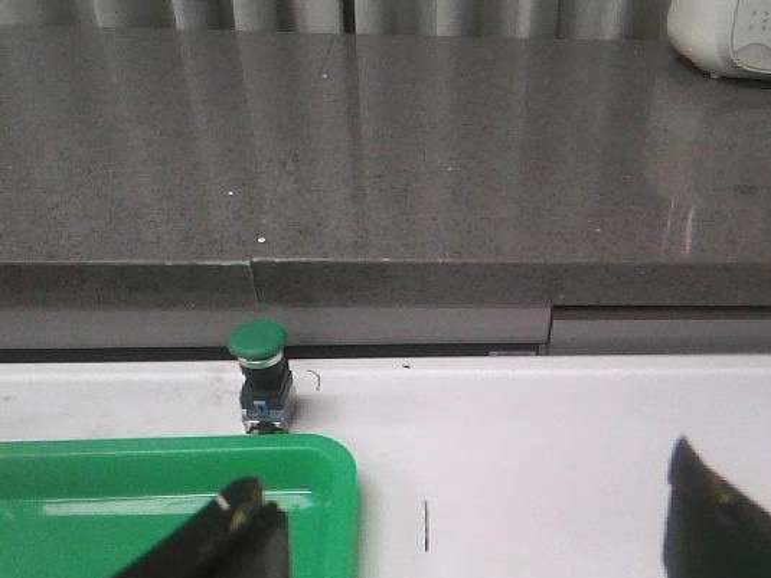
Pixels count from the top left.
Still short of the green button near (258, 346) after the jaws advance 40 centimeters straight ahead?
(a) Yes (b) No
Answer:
b
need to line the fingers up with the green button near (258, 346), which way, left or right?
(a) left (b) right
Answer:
a
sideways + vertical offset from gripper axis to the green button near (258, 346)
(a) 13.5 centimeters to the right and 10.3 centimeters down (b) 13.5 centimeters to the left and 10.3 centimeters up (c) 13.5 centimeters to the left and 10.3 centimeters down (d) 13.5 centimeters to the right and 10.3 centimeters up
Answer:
c
